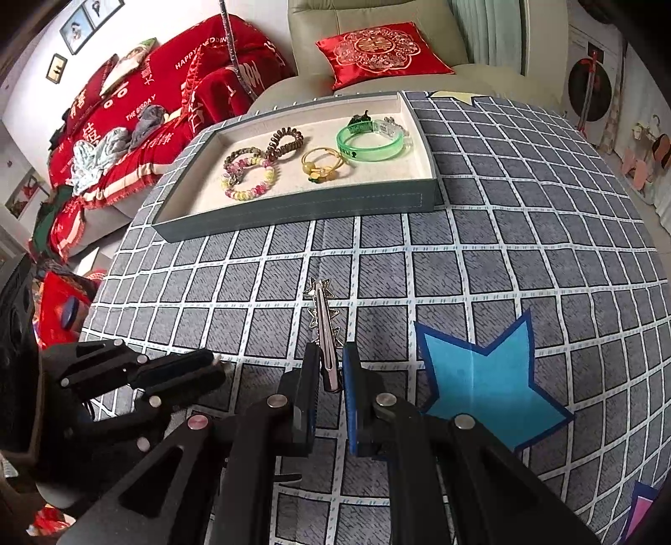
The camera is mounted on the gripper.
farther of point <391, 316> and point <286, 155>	point <286, 155>
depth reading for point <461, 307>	6 in
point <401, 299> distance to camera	7 in
